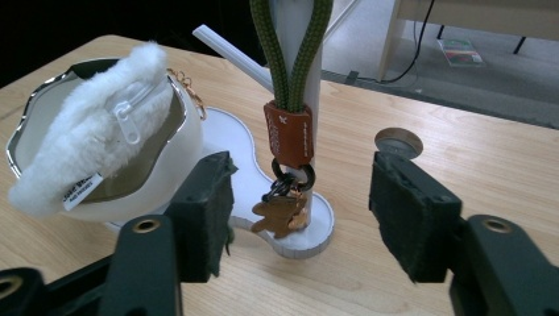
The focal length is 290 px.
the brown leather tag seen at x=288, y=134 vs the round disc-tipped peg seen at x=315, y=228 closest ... The brown leather tag
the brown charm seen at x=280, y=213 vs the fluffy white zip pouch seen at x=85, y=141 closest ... The fluffy white zip pouch
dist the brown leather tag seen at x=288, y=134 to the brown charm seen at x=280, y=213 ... 0.072 metres
